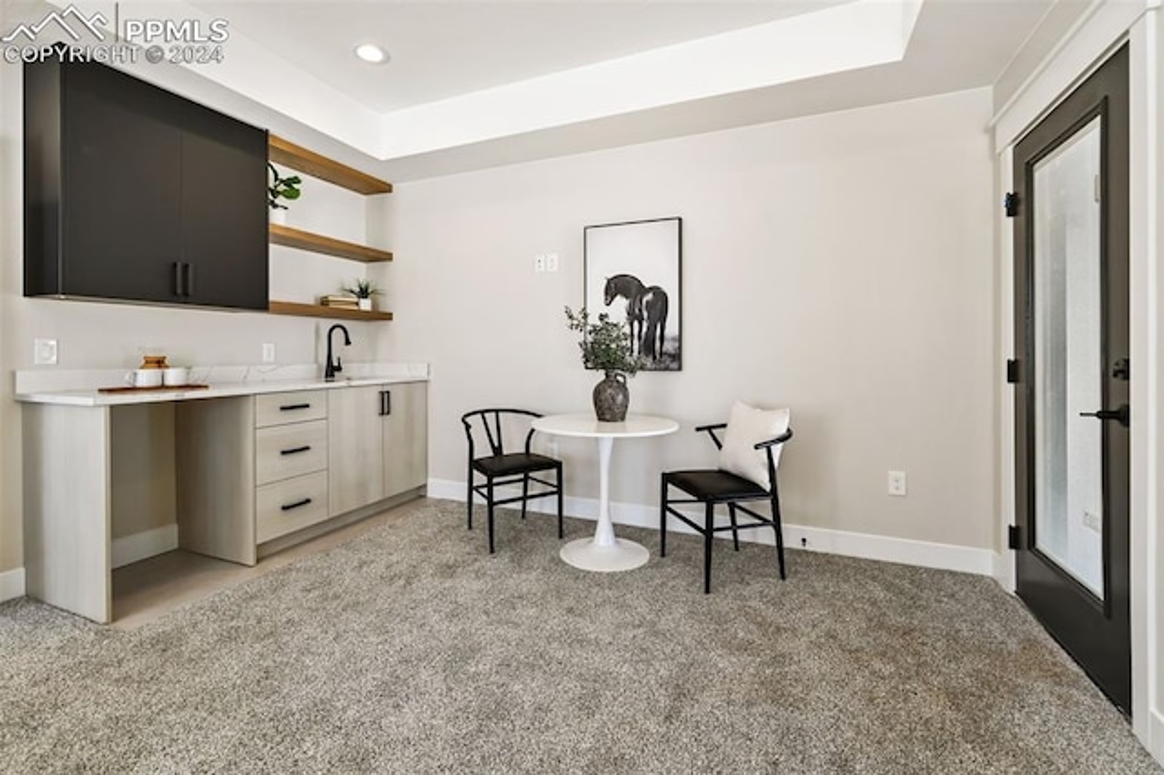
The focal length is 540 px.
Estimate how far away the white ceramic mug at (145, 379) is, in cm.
257.4
